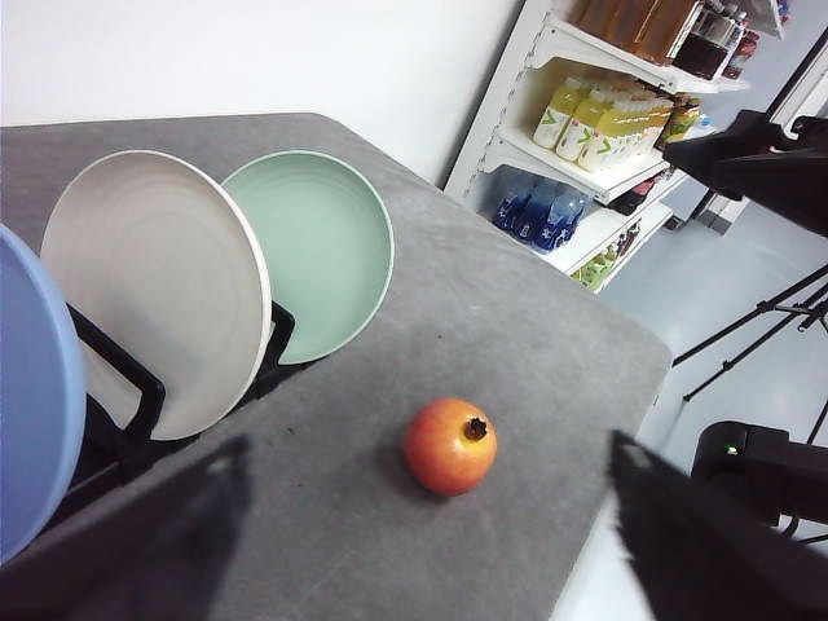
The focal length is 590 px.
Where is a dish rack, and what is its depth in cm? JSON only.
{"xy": [117, 456], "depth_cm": 40.8}
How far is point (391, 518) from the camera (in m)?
0.477
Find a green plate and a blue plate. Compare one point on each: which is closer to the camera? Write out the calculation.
Green plate: at (317, 216), depth ≈ 56.9 cm
Blue plate: at (42, 362), depth ≈ 29.0 cm
Comparison: 29.0 < 56.9
Closer: blue plate
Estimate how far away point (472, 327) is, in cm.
75.1
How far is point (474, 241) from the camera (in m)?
0.959
